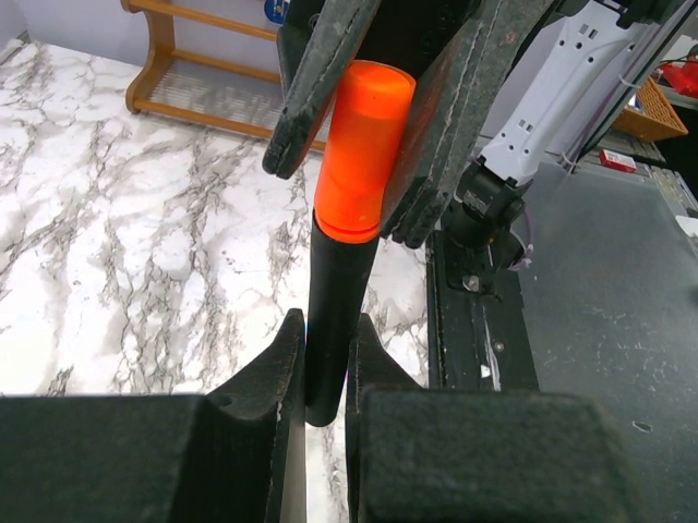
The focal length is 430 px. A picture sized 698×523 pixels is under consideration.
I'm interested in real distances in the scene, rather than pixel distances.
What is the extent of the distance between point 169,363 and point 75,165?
13.27 inches

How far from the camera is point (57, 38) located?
76.4 centimetres

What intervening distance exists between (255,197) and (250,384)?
565mm

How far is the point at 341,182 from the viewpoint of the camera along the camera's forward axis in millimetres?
89

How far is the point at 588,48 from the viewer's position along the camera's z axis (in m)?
0.421

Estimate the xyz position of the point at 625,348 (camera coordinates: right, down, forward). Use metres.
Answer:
(0.387, 0.115, 0.600)

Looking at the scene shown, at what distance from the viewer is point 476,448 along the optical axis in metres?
0.031

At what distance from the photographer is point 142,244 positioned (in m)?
0.529

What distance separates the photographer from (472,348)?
21.38 inches

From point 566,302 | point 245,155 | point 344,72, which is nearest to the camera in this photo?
point 344,72

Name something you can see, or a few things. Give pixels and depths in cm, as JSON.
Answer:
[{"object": "black marker", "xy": [327, 316], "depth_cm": 11.0}, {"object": "bright orange cap", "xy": [363, 153], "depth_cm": 8.6}]

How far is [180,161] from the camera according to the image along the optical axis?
63.2 centimetres

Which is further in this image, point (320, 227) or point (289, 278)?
point (289, 278)

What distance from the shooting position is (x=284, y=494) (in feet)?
0.210

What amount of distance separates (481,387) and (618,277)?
1.165 ft

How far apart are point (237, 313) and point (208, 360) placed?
0.065m

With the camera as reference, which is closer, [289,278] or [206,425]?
[206,425]

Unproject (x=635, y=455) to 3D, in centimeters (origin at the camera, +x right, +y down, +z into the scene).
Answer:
(33.4, 22.4, 50.0)
